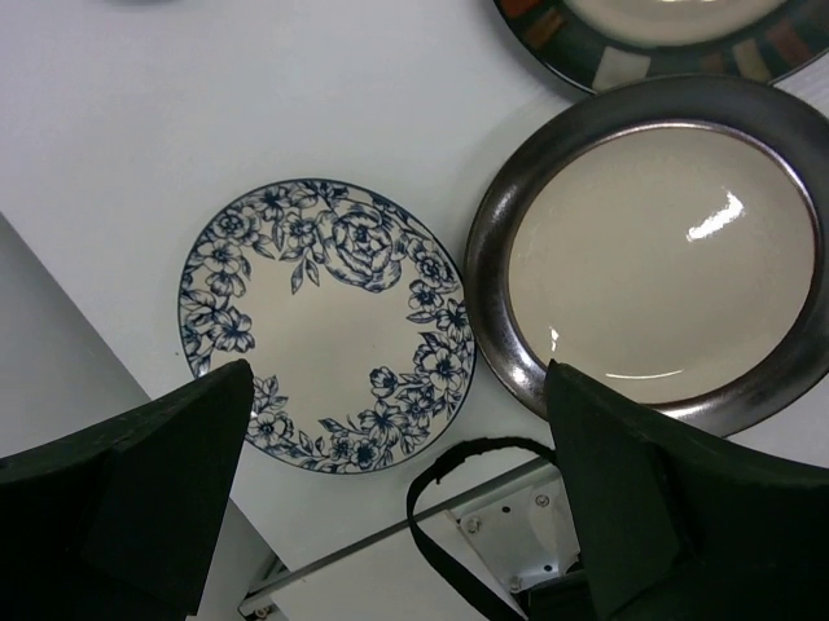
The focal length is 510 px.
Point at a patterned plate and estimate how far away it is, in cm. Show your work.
Position in the image: (315, 278)
Opposite edges: (231, 204), (426, 444)
Span in pixels = √((426 − 231)² + (444 − 204)²) = 309 px
Physical span ≈ 21.3 cm
Distance from the camera = focal length × physical span ÷ span in pixels = 510 × 21.3 ÷ 309 = 35.2 cm
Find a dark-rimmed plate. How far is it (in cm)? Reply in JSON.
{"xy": [755, 110], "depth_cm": 26.2}
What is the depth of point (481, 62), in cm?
30.3
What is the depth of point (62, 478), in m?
0.071
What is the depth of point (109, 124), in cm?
35.8
